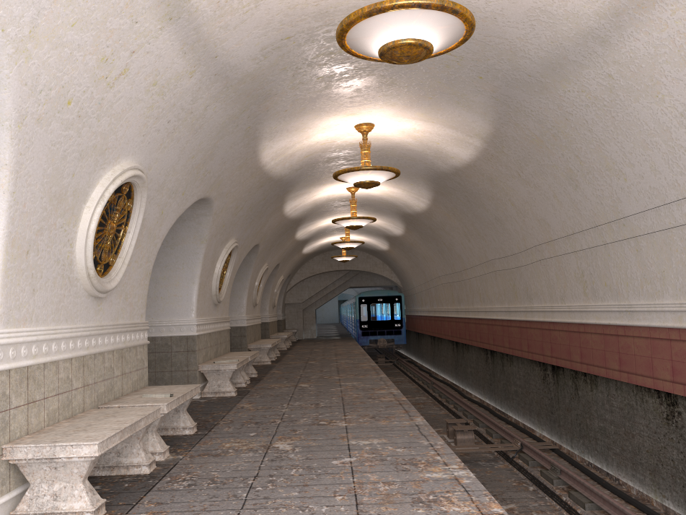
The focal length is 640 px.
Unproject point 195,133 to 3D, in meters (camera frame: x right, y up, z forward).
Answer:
(-1.53, 1.28, 6.61)

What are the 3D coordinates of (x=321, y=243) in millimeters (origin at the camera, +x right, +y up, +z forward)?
(-826, 548, 24339)

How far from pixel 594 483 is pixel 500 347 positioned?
5.19 metres

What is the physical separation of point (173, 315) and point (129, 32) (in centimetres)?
625

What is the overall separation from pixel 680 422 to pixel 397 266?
64.7ft

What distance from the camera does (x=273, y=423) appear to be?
289 inches

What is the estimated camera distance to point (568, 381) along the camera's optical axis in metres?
9.79

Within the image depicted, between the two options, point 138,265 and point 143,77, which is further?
point 138,265

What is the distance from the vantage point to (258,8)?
206 inches

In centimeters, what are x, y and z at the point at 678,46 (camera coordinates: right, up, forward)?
(253, 159, 488)

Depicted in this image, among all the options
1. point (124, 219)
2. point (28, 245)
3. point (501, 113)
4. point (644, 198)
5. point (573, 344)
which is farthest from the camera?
point (573, 344)

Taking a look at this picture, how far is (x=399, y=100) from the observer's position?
332 inches

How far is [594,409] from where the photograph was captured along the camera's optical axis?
28.9ft

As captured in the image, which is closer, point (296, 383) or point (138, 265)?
point (138, 265)

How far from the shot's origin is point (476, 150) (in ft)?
31.0

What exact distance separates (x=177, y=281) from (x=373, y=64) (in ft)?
15.5

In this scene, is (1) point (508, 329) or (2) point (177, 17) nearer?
(2) point (177, 17)

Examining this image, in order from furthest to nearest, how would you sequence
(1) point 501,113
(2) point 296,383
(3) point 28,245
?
(2) point 296,383, (1) point 501,113, (3) point 28,245

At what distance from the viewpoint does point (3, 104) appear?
11.8ft

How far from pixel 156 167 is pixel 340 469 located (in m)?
3.35

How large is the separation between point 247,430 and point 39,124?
13.5 feet

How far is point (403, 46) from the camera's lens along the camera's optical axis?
453cm

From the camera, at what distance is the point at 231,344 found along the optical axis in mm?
15867
